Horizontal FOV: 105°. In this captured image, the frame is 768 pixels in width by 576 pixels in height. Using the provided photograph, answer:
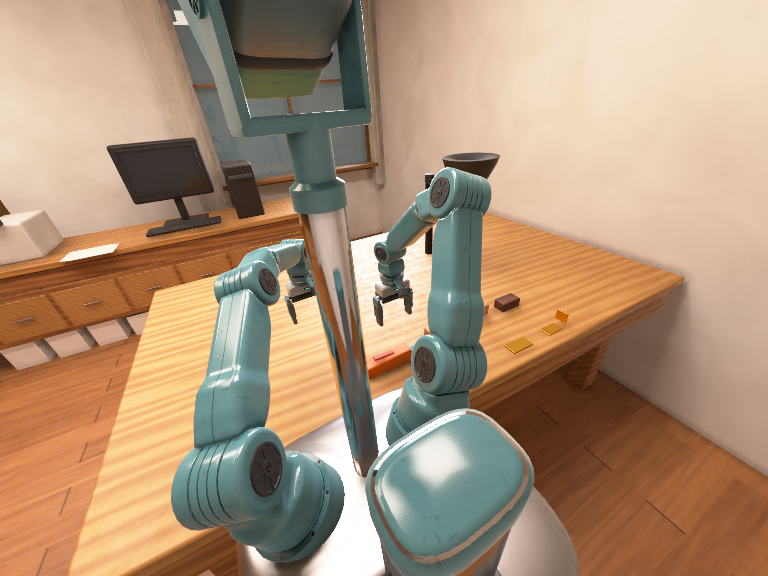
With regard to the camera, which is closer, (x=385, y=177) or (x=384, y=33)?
(x=384, y=33)

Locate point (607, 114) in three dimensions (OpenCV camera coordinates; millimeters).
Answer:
(1124, -873, 1495)

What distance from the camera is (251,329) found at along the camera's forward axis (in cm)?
50.2

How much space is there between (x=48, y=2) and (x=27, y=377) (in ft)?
9.167

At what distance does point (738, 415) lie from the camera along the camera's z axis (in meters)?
1.383

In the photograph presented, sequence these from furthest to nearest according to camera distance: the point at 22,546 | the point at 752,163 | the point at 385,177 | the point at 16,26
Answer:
the point at 385,177
the point at 16,26
the point at 22,546
the point at 752,163

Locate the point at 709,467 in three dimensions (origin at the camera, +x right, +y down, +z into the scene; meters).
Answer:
(1.538, 0.848, 1.404)

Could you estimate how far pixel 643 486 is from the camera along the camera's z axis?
4.448 feet

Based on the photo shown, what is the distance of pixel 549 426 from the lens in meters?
1.631

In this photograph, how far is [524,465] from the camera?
245mm

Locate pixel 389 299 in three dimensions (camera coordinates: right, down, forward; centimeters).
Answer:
(1.6, 3.3, 86.2)

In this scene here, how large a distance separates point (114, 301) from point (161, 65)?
1965mm

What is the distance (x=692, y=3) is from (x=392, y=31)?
239.6cm

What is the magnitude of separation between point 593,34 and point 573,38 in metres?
0.103

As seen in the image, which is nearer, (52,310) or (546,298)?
(546,298)

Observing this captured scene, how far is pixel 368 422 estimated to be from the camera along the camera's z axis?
19.11 inches

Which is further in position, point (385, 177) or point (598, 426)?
point (385, 177)

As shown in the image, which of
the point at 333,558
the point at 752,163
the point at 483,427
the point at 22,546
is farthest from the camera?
the point at 22,546

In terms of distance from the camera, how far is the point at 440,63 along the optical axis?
7.836ft

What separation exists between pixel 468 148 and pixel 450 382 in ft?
7.674

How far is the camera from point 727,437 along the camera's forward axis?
4.737 feet

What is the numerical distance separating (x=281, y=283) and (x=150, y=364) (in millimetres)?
658

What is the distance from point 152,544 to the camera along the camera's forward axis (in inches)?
25.23
